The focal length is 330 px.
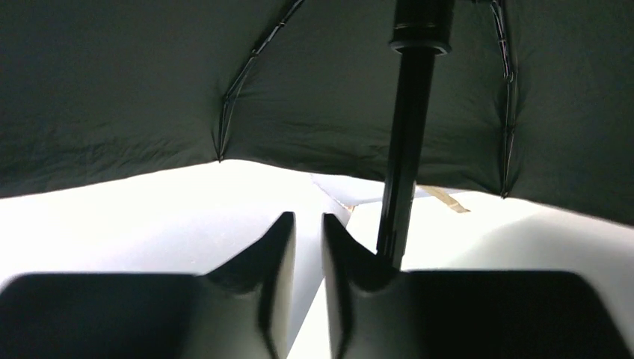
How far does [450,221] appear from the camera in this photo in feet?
1.963

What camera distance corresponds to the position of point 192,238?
0.692 m

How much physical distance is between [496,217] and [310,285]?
1.563 feet

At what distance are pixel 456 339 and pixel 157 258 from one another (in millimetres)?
718

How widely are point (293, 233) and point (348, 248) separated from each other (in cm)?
3.0

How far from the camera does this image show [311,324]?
0.713 metres

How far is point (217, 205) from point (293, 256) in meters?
0.651

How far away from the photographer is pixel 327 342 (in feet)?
2.101

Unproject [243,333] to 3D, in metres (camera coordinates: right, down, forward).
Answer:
(-0.012, 0.025, 0.053)

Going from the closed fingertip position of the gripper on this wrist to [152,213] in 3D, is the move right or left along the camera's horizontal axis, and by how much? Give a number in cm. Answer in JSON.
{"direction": "left", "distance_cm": 32.8}

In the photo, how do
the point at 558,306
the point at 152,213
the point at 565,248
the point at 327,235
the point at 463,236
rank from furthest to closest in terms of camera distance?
the point at 152,213
the point at 463,236
the point at 565,248
the point at 327,235
the point at 558,306

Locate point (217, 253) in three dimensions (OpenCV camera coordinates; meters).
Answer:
(-0.214, 0.164, 0.717)

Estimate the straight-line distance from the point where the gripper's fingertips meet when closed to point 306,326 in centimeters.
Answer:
65.4

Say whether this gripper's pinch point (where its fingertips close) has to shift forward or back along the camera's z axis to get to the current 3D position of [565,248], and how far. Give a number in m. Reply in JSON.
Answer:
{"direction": "forward", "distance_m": 0.269}

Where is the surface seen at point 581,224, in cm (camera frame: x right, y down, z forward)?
(35.2, 5.9, 42.3)

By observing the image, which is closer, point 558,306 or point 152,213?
point 558,306

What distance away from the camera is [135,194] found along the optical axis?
64.9 centimetres

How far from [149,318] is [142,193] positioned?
0.708 m

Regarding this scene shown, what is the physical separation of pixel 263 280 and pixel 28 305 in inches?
1.74

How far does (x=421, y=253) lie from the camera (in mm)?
603

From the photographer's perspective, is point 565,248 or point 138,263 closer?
point 565,248

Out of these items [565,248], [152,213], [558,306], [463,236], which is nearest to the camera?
[558,306]

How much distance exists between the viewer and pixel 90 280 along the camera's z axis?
33 millimetres

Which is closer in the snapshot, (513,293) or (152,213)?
(513,293)

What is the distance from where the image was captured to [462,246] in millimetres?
545

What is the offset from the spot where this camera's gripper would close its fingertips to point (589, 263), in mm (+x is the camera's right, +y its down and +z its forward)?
(336, 84, 239)

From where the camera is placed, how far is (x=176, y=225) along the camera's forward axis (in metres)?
0.681
